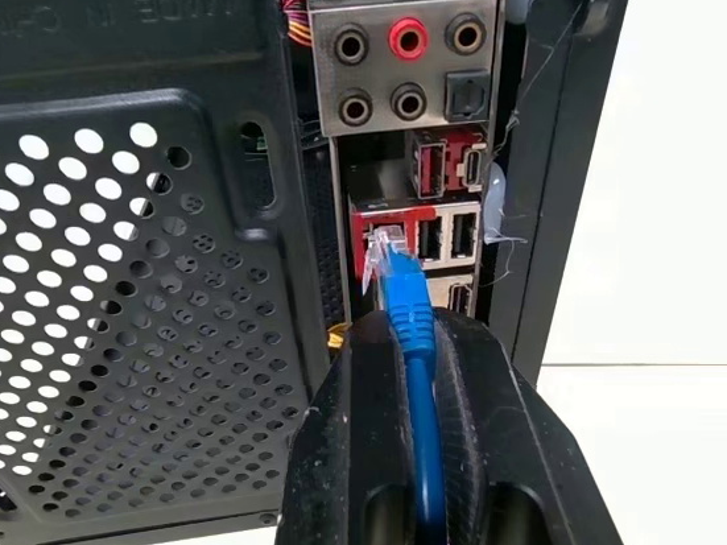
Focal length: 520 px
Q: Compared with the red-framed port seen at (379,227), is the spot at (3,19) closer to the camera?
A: Yes.
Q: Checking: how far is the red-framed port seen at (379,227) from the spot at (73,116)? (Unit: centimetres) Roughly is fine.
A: 7 centimetres.
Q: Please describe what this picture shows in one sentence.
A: A black gripper holds a blue network cable with a clear plug at the ports on the back of a black computer case.
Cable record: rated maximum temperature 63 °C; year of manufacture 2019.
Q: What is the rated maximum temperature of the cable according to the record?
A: The rated maximum temperature of the cable is 63 °C.
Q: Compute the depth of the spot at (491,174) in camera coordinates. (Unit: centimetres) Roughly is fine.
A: 13 centimetres.
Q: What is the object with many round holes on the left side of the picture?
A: It is a black perforated panel of a computer case.
